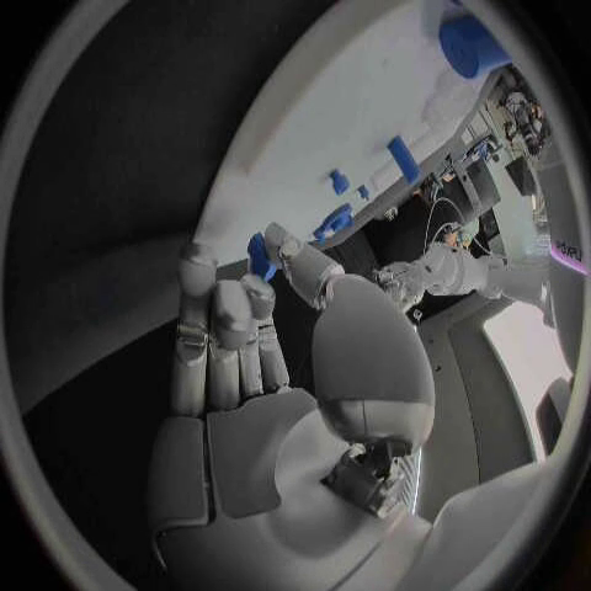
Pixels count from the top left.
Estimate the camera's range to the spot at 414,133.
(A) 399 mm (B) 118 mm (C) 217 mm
B
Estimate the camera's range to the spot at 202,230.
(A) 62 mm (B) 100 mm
B
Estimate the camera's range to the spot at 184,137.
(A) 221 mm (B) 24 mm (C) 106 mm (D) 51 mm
D
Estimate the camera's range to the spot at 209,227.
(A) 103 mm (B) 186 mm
A
